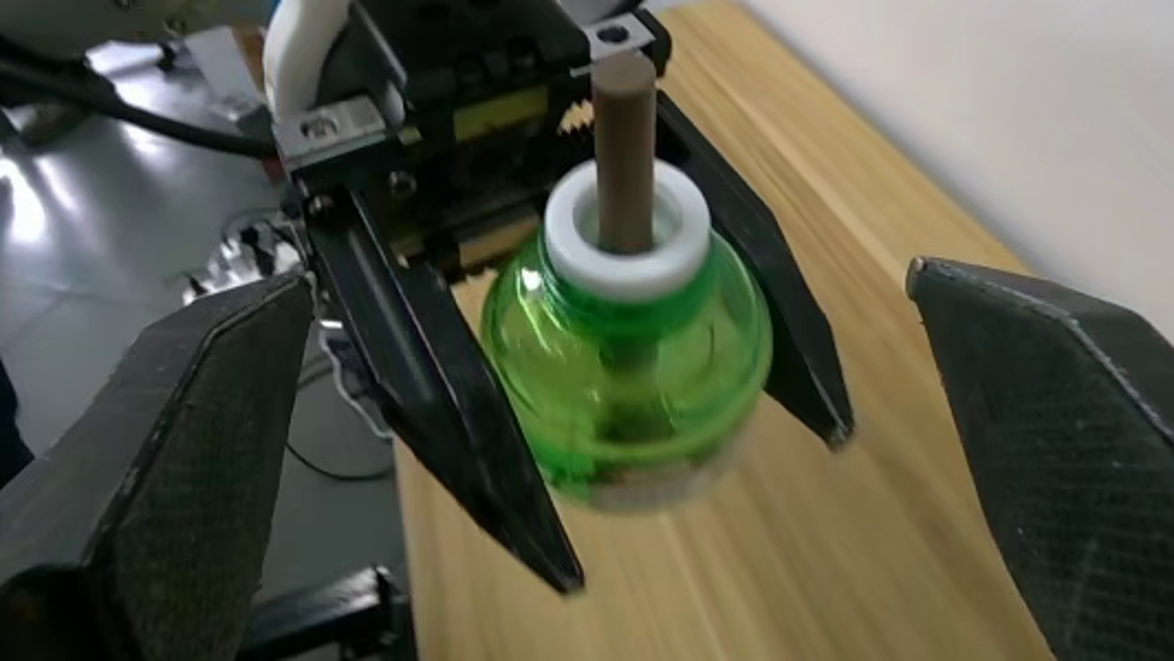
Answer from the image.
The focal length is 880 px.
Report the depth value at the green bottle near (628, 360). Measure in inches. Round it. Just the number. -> 5
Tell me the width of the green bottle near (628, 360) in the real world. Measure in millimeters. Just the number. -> 40
